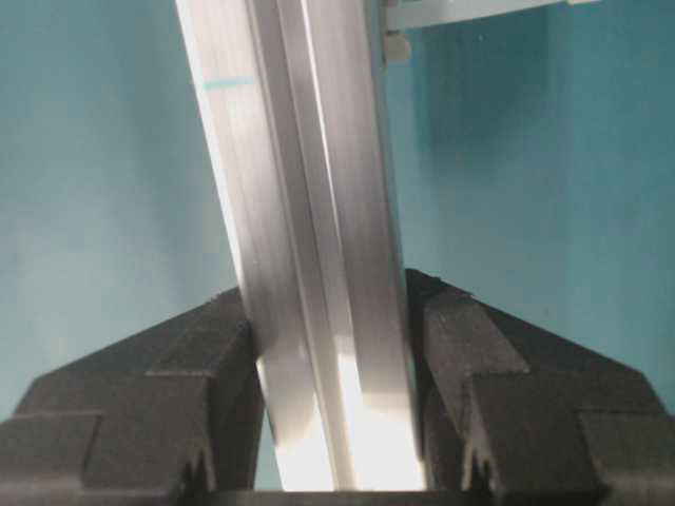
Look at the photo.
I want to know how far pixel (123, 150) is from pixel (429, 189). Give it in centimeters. 12.5
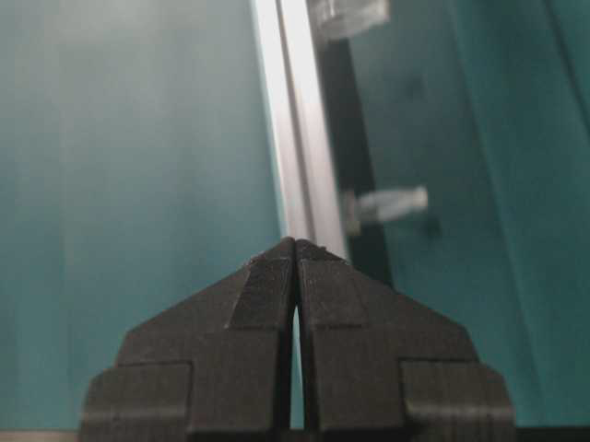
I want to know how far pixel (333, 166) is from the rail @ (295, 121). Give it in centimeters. 3.4
